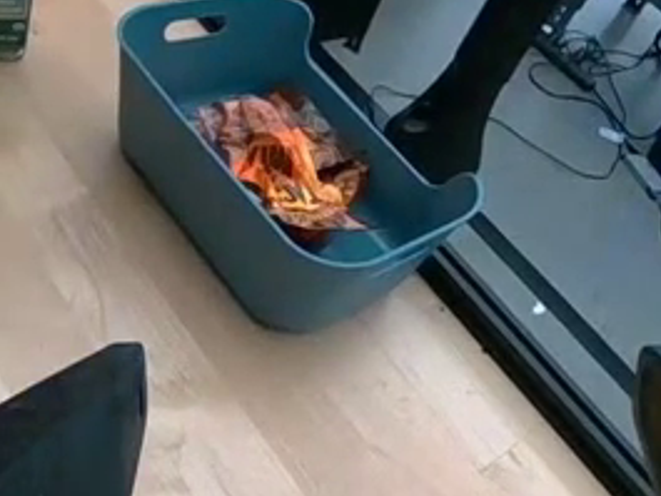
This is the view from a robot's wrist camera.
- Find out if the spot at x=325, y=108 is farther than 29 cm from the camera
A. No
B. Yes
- B.
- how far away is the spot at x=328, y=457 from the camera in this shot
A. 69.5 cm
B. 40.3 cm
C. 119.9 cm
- B.
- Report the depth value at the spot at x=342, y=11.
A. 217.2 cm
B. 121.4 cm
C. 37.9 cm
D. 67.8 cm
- A.
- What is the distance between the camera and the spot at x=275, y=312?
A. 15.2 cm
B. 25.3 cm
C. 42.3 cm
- C.
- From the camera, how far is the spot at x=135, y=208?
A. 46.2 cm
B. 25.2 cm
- A.
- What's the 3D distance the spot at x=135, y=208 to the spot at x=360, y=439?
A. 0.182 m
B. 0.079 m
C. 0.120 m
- A.
